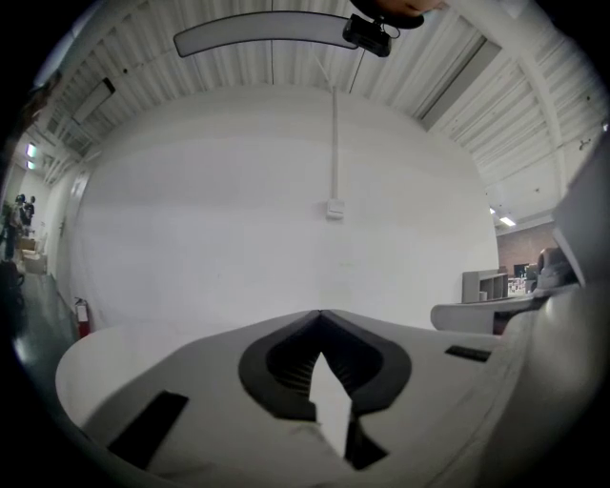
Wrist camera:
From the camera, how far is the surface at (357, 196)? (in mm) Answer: 698 mm
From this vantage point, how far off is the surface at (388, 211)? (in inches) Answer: 28.1 in
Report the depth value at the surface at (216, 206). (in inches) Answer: 23.3 in
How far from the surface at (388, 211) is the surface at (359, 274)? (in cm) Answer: 37.7 cm
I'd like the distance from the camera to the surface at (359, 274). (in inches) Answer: 25.5 in
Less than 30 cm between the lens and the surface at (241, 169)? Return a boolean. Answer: false
